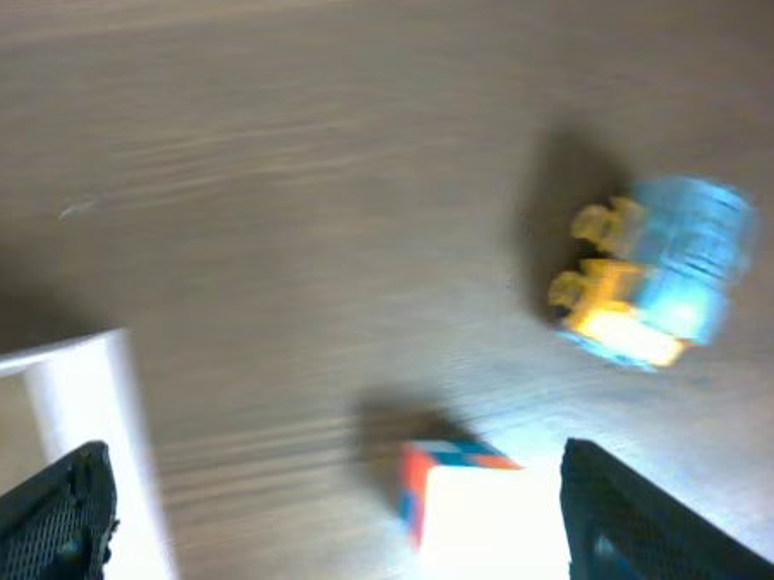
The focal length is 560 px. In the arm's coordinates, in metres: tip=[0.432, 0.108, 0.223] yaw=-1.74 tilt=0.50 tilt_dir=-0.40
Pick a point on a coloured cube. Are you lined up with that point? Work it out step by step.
Coloured cube: pixel (467, 495)
Spot straight below the gripper: (275, 350)
Offset right in the picture ≈ 0.097 m
Offset up in the picture ≈ -0.070 m
Picture right, in the arm's axes = (cos(yaw), sin(yaw)) = (cos(-1.74), sin(-1.74)) = (-0.168, -0.986)
Picture up, in the arm's axes = (-sin(yaw), cos(yaw)) = (0.986, -0.168)
Move = offset right · picture right + offset up · picture up = 0.097 · (-0.168, -0.986) + (-0.070) · (0.986, -0.168) = (-0.085, -0.084) m
Goal = tip + move = (0.432, 0.108) + (-0.085, -0.084) = (0.347, 0.024) m
Length of the move = √((-0.085)² + (-0.084)²) = 0.120 m
Lined up (within 0.02 m)? 0.120 ≥ 0.02, so no
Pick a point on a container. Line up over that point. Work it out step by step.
Container: pixel (105, 410)
Spot straight below the gripper: (275, 350)
Offset right in the picture ≈ -0.095 m
Offset up in the picture ≈ -0.032 m
Picture right, in the arm's axes = (cos(yaw), sin(yaw)) = (cos(-1.74), sin(-1.74)) = (-0.168, -0.986)
Picture up, in the arm's axes = (-sin(yaw), cos(yaw)) = (0.986, -0.168)
Move = offset right · picture right + offset up · picture up = -0.095 · (-0.168, -0.986) + (-0.032) · (0.986, -0.168) = (-0.016, 0.099) m
Goal = tip + move = (0.432, 0.108) + (-0.016, 0.099) = (0.416, 0.207) m
Length of the move = √((-0.016)² + 0.099²) = 0.100 m
Already lined up (within 0.02 m)? 0.100 ≥ 0.02, so no
